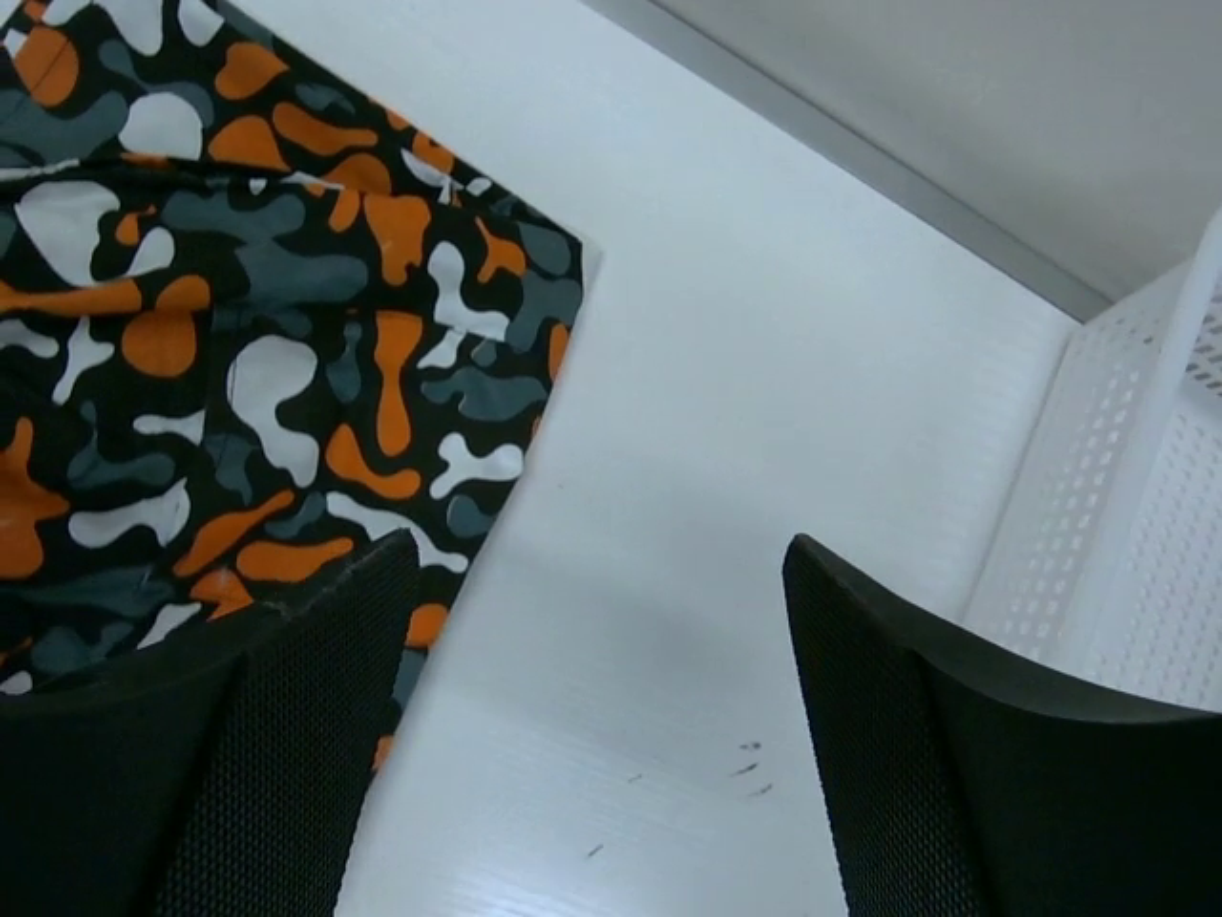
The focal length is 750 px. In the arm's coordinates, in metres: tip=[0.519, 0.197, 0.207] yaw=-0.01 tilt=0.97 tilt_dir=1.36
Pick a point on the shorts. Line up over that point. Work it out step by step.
Shorts: pixel (230, 344)
Where the gripper would land: (496, 526)
Error right in the image ≈ -0.103 m
Error up in the image ≈ 0.068 m
Image right, in the arm's axes = (cos(yaw), sin(yaw)) = (cos(-0.01), sin(-0.01)) = (1.000, -0.010)
Image up, in the arm's axes = (-sin(yaw), cos(yaw)) = (0.010, 1.000)
Move = error right × image right + error up × image up = -0.103 × (1.000, -0.010) + 0.068 × (0.010, 1.000) = (-0.102, 0.069) m
Target = tip + move = (0.519, 0.197) + (-0.102, 0.069) = (0.417, 0.266) m
Length of the move = √((-0.102)² + 0.069²) = 0.123 m
Already lined up (within 0.02 m)? 0.123 ≥ 0.02, so no
